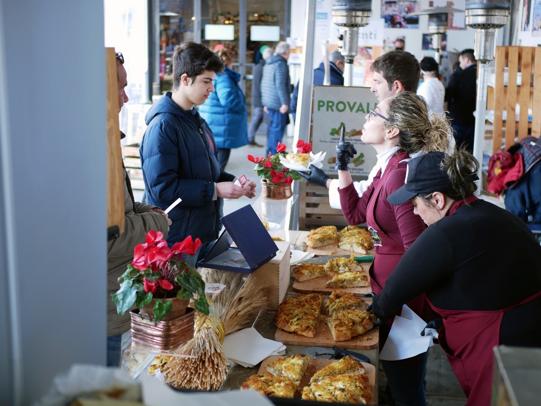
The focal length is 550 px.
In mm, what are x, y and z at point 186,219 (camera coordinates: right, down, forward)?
(-467, 93, 3080)

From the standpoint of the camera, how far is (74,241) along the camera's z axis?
0.97 metres

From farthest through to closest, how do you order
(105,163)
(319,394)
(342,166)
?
1. (342,166)
2. (319,394)
3. (105,163)

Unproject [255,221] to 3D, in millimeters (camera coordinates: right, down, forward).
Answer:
(-63, 79, 2320)

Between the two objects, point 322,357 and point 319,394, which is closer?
point 319,394

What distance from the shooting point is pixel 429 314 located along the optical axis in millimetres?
2406

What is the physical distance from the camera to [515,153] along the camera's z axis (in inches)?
194

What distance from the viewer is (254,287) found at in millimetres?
2244

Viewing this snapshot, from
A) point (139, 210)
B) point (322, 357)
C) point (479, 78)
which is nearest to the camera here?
point (322, 357)

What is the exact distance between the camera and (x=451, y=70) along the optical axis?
11.4 metres

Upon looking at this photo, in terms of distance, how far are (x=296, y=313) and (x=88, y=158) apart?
133cm

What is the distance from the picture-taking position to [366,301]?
245 cm

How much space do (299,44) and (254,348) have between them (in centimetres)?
1031

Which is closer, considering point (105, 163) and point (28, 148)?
point (28, 148)

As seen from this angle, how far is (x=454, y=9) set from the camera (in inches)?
358

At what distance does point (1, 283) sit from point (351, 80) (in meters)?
5.48

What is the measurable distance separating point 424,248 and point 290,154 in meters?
1.77

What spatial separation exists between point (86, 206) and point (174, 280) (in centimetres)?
50

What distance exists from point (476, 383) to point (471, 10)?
3.39 meters

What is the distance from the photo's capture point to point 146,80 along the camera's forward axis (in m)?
8.63

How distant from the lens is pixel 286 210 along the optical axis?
3.70 metres

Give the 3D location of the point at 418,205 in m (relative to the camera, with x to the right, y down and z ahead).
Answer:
(0.55, 0.01, 2.07)

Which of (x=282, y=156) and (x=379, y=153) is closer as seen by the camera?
(x=379, y=153)
